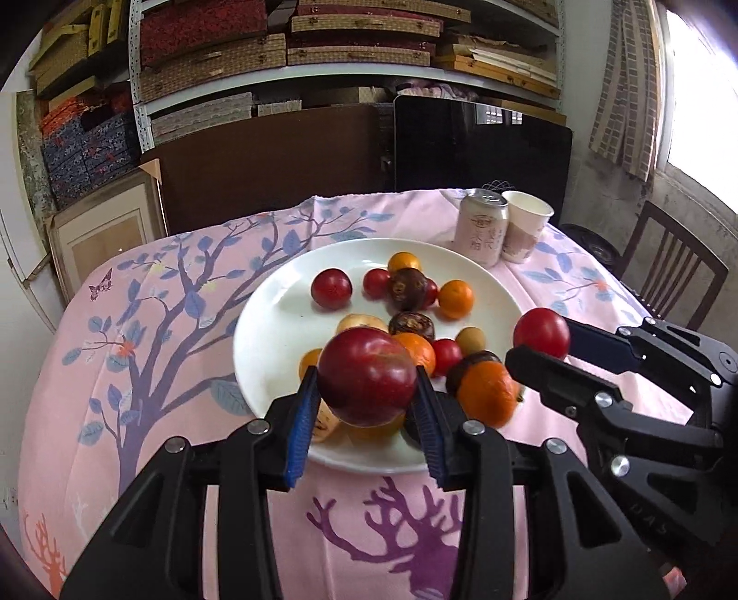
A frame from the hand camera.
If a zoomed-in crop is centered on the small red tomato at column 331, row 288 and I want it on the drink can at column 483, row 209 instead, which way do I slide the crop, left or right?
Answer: right
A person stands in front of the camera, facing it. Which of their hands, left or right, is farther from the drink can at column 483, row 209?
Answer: right
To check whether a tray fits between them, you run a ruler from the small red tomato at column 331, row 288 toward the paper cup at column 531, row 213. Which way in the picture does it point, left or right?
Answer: right
